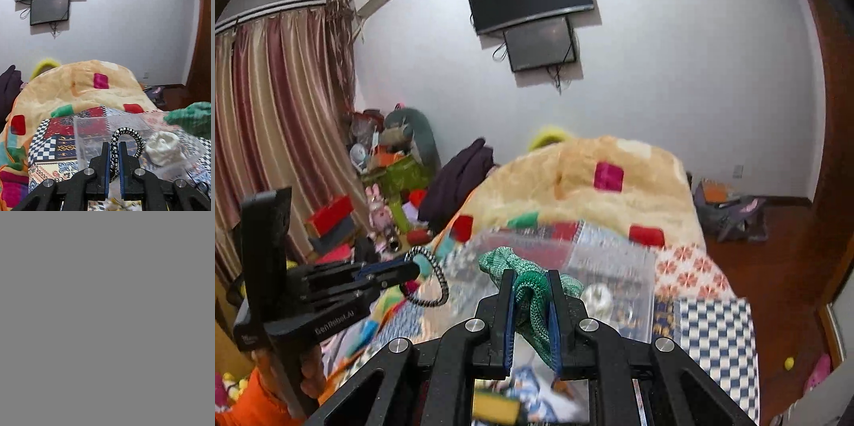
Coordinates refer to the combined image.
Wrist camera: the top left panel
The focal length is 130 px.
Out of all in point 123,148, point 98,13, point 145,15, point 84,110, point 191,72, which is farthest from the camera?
point 191,72

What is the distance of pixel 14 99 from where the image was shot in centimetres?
58.9

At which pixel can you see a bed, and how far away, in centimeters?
[46,152], 27.9 centimeters

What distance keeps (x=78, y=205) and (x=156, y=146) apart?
243mm

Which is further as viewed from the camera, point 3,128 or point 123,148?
point 3,128

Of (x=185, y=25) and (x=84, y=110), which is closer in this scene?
(x=84, y=110)

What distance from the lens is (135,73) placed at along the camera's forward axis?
1.727 m

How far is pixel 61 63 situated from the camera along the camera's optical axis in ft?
4.456

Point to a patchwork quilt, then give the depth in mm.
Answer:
(54, 145), 306 mm

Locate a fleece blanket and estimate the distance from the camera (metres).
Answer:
(80, 85), 0.649 metres

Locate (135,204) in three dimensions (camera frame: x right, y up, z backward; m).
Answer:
(0.047, -0.163, -0.169)

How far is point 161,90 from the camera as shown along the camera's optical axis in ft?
4.705

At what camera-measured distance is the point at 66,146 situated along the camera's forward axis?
309 millimetres

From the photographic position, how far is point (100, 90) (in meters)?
0.651

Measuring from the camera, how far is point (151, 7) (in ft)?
4.114

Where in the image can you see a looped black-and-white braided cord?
(127, 136)

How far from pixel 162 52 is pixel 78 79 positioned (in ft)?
4.989

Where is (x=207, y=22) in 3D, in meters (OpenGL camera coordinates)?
(1.506, 1.303, -1.259)

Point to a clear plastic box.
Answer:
(93,143)

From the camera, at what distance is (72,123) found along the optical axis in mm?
395

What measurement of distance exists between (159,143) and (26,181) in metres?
0.401

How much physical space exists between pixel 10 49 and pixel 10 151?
121.5cm
